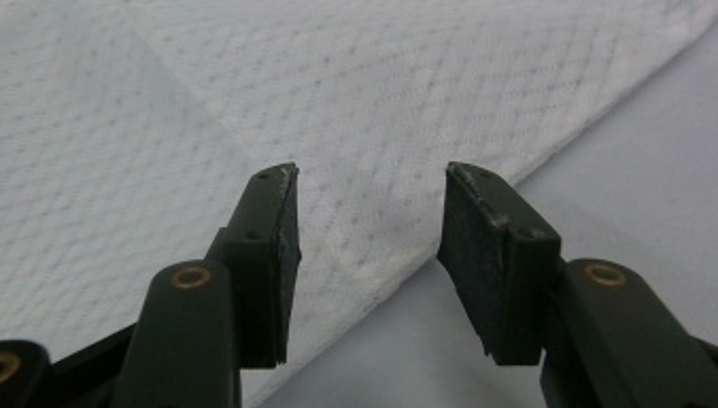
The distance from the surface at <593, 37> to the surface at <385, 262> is 101 millimetres.
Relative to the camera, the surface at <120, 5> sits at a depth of 185 millimetres.
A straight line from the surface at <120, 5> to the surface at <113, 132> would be 65 millimetres long.
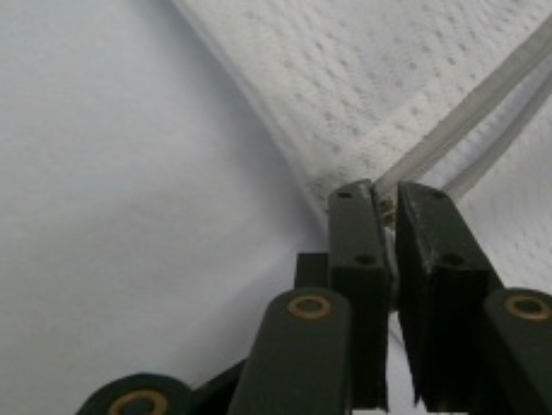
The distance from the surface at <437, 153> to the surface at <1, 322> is 126 millimetres.
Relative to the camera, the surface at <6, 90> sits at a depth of 113 millimetres.
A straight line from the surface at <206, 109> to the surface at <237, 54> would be 18 millimetres long.
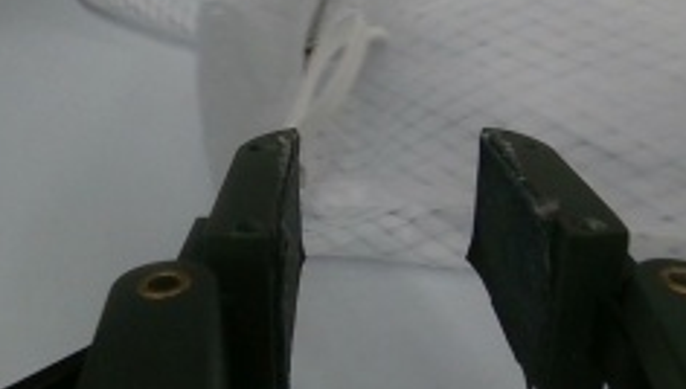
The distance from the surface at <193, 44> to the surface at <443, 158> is 114 millimetres.
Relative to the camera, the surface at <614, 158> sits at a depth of 166 millimetres.
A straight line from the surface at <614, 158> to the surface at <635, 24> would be 44 millimetres long.
